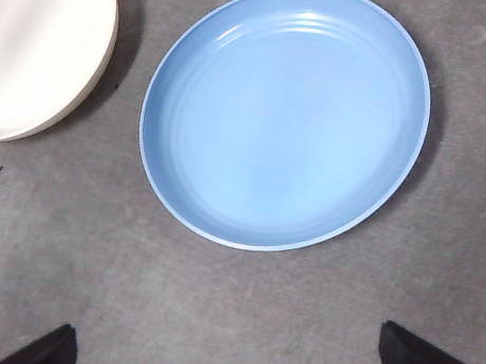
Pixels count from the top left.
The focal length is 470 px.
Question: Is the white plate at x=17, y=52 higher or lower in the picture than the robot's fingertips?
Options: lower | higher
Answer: higher

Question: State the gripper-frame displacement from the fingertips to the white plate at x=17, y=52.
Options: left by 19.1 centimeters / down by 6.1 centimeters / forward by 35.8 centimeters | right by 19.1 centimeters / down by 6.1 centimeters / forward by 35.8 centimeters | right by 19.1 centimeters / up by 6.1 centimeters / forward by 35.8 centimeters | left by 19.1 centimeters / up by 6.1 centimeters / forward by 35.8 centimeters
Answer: left by 19.1 centimeters / up by 6.1 centimeters / forward by 35.8 centimeters

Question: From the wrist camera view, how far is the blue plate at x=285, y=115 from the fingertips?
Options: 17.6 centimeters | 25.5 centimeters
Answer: 25.5 centimeters

